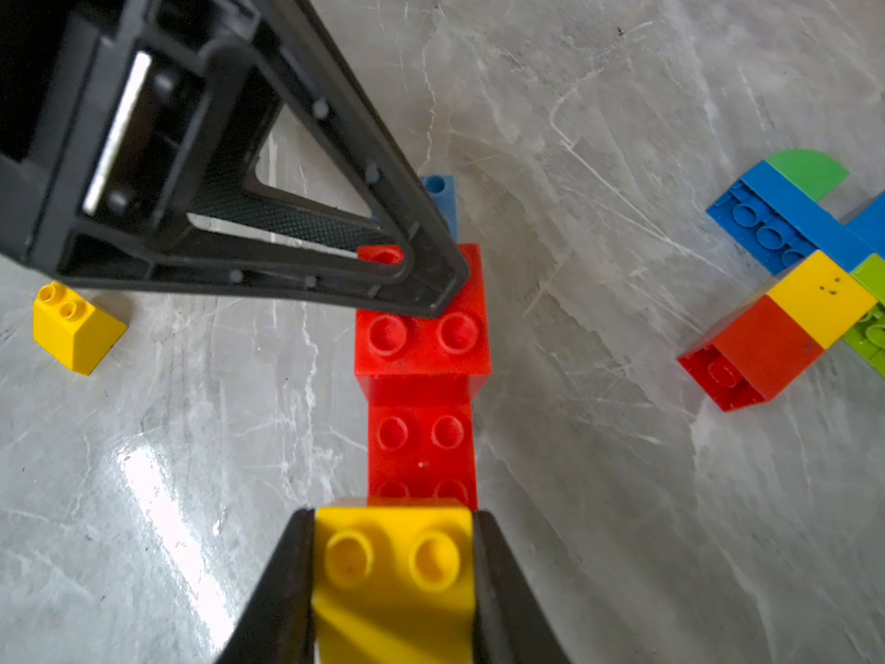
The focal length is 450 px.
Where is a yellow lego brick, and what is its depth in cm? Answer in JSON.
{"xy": [75, 330], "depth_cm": 22.5}
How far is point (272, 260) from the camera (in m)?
0.094
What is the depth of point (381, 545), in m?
0.086
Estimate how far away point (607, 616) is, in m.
0.194
